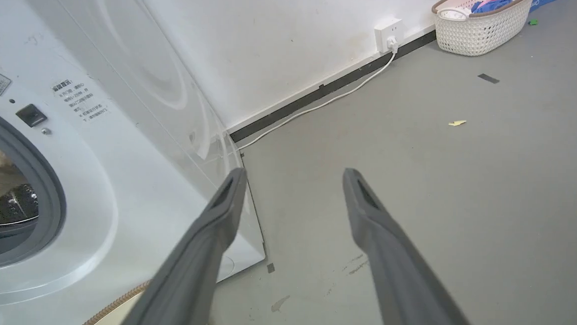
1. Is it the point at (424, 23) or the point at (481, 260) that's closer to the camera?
the point at (481, 260)
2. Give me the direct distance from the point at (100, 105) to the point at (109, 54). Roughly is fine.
3 inches
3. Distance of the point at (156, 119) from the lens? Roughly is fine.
13 inches
